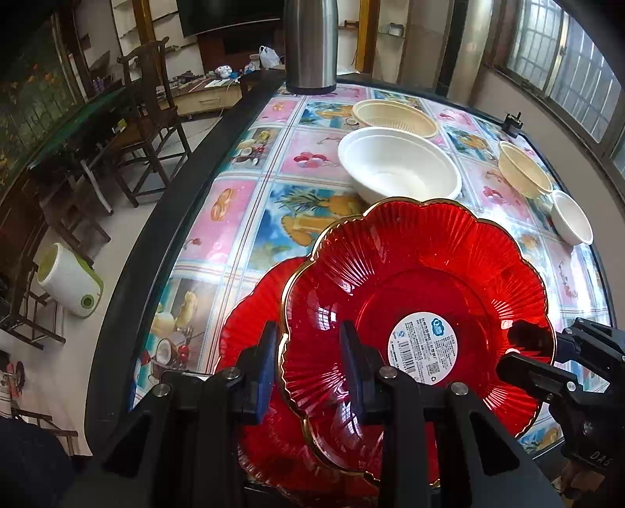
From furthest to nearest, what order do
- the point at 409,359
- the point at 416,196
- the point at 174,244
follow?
the point at 416,196 → the point at 174,244 → the point at 409,359

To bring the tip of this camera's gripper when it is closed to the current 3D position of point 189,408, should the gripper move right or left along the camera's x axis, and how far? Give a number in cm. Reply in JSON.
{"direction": "left", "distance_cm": 3.8}

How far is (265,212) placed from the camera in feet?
0.864

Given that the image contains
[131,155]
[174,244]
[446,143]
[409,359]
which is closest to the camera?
[409,359]

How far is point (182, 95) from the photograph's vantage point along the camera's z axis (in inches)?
62.77

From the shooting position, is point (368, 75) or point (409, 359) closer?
point (409, 359)

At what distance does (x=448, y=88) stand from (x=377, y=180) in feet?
6.515

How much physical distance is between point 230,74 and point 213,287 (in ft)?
7.986

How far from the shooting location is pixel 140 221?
1.221 metres

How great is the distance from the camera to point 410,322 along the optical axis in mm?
127

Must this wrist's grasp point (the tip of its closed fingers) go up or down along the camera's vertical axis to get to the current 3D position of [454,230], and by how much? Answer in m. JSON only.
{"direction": "up", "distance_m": 0.057}

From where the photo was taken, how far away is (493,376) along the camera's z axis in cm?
10.4

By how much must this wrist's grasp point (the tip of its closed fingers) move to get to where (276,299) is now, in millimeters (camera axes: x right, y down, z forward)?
(-23, -11, 33)

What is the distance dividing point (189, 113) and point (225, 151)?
7.243 ft

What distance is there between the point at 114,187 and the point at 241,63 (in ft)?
5.373

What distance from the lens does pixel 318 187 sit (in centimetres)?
28.5

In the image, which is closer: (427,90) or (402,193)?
(402,193)

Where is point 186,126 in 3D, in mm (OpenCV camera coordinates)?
(-1190, -1326, 1802)

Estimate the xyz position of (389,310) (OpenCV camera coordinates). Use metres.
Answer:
(0.045, 0.026, 0.132)

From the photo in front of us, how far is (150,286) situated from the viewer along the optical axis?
21.4cm

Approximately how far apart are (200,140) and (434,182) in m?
1.972

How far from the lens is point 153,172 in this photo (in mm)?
1410

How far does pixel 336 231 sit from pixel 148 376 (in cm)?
21.2

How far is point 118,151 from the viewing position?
90.9cm

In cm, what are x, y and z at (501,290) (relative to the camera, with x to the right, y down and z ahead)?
(12.4, 1.7, 11.9)

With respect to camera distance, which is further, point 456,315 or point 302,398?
point 456,315

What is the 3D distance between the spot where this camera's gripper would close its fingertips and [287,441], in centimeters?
10.8
